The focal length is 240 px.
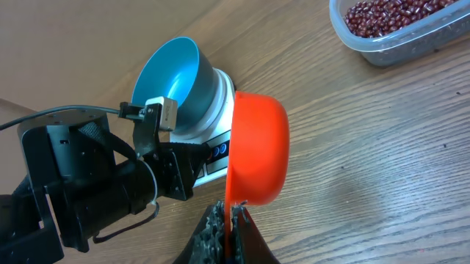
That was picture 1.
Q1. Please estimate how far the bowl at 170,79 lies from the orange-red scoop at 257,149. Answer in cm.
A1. 40.5

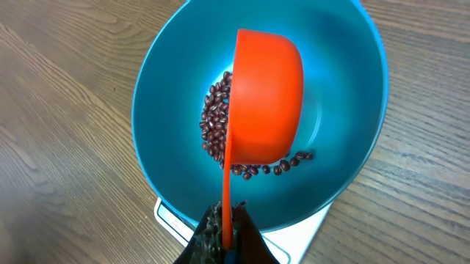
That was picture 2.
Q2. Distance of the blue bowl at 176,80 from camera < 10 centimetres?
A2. No

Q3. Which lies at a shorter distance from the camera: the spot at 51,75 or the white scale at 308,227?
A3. white scale at 308,227

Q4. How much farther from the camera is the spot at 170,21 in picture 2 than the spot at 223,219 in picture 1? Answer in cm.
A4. 10.0

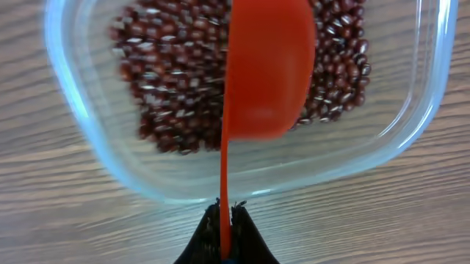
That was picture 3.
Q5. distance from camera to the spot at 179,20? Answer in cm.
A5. 12.4

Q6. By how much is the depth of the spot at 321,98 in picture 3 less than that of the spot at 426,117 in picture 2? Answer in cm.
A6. 4.4

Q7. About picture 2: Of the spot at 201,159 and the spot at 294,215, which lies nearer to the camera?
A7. spot at 294,215

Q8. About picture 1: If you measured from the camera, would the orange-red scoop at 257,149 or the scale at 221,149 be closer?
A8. orange-red scoop

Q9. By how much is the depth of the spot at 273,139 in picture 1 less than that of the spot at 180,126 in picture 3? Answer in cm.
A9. 3.9

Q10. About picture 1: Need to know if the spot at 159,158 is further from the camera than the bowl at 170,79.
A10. No

